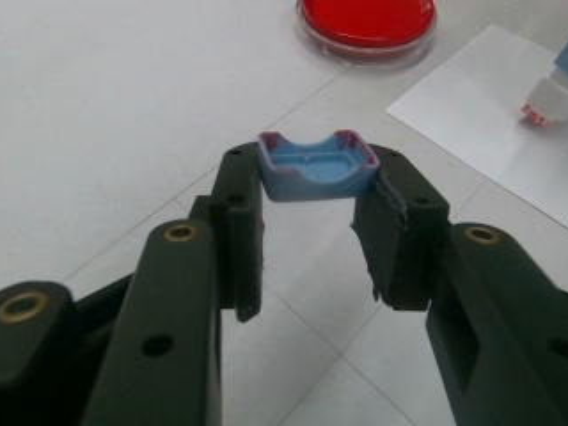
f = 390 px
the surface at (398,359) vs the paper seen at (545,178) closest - The surface at (398,359).
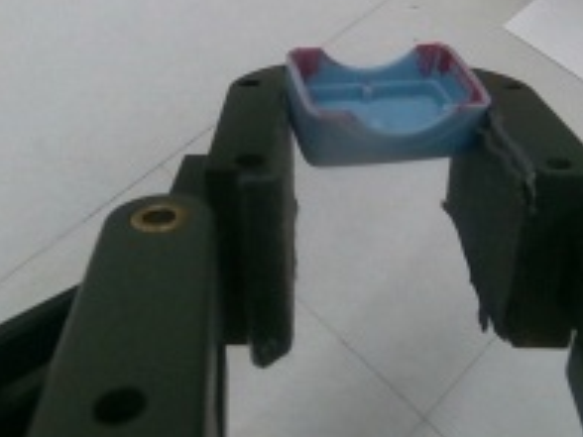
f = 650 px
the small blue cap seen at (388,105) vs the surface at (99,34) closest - The small blue cap seen at (388,105).
